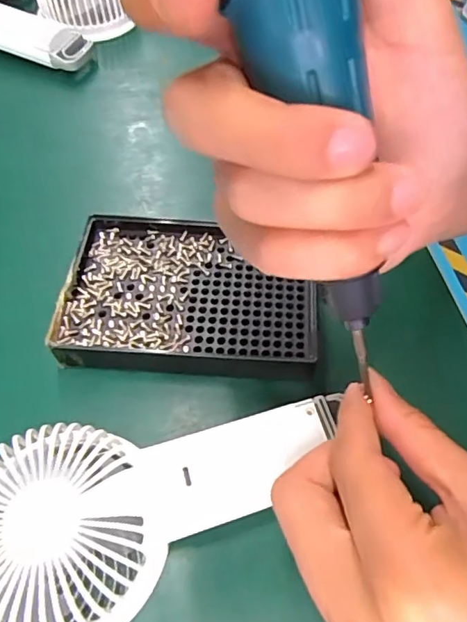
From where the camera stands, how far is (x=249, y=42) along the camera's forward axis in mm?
115

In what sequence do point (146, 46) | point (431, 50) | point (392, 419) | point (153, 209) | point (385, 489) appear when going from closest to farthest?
point (431, 50) < point (385, 489) < point (392, 419) < point (153, 209) < point (146, 46)

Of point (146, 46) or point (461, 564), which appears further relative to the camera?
point (146, 46)

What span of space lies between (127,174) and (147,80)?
10.0 centimetres

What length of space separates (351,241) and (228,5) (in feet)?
0.214

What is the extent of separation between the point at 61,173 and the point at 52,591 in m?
0.254

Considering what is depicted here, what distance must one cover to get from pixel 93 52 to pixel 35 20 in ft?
0.156

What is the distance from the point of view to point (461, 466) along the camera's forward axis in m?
0.175

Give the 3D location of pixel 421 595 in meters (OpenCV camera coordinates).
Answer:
(0.050, 0.074, 0.132)

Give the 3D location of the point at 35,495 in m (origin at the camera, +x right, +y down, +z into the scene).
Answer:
(-0.078, 0.073, 0.209)

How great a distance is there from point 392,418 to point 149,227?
184mm

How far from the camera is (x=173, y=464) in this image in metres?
0.222

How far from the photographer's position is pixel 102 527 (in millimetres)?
205

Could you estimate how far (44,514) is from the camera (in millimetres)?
205

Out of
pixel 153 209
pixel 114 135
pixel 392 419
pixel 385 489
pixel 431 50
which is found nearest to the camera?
pixel 431 50

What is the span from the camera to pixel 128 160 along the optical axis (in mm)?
355

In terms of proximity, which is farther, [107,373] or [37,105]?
[37,105]

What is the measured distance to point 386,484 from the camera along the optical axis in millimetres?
159

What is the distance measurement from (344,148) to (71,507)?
0.172 meters

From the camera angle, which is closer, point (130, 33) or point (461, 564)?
point (461, 564)

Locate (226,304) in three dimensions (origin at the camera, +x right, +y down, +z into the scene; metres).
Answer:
(-0.004, -0.004, 0.282)

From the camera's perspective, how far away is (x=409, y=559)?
13.8 cm

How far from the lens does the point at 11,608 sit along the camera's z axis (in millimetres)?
190
